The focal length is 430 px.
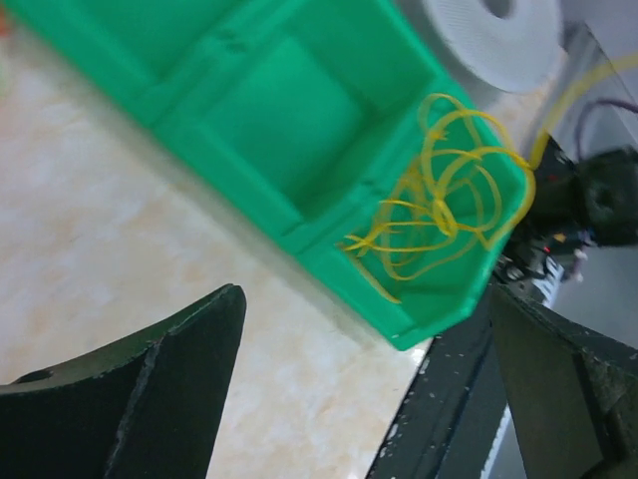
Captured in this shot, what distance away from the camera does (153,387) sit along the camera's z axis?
0.091 metres

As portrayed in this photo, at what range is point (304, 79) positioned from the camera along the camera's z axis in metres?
0.361

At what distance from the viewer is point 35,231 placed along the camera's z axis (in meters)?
0.271

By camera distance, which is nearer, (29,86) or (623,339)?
(29,86)

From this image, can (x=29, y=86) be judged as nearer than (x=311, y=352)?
Yes

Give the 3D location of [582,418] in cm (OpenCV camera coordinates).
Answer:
(5.1, 3.5, 7.8)

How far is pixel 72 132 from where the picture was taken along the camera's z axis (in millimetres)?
285

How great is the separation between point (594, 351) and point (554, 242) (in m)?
0.445

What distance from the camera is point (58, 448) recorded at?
65mm

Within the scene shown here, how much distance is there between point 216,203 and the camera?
0.320 metres

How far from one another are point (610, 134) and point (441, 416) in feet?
1.571

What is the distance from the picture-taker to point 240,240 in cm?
32.5

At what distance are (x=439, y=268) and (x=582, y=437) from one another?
0.943 feet

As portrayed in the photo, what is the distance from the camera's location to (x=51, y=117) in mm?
281

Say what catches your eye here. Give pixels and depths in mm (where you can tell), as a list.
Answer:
- tray [234,111]: 331 mm
- cables [435,215]

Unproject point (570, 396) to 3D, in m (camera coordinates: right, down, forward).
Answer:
(0.052, 0.033, 0.083)

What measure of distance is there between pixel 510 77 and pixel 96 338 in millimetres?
394

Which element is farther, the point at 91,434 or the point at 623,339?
the point at 623,339
